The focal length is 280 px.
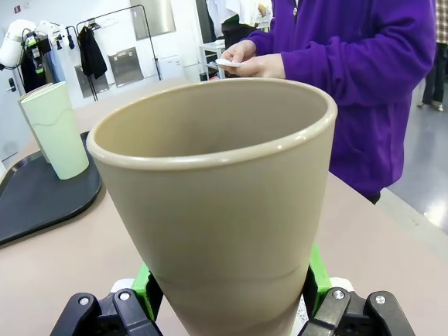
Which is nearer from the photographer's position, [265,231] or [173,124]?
[265,231]

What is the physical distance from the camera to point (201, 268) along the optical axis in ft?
0.25

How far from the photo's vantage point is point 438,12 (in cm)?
200.7

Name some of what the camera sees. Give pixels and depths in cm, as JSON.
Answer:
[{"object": "cup", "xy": [219, 207], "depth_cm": 6.4}]

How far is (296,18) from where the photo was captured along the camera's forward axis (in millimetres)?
499

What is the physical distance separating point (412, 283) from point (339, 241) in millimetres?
81

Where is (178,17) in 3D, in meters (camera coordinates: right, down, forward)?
(-0.696, -2.273, 3.798)

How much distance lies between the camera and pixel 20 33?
28.03 inches

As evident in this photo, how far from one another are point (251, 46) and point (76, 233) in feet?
1.70

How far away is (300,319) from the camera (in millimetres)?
178

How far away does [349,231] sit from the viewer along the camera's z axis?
24.7cm

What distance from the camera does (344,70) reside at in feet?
1.37

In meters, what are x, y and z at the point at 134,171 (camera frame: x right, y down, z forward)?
(-0.020, 0.001, 0.061)

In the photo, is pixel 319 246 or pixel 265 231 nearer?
pixel 265 231

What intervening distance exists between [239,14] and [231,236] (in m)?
2.30

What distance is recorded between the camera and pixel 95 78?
11.387ft

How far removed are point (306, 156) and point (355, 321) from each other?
0.07 metres

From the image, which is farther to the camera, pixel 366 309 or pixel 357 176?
pixel 357 176
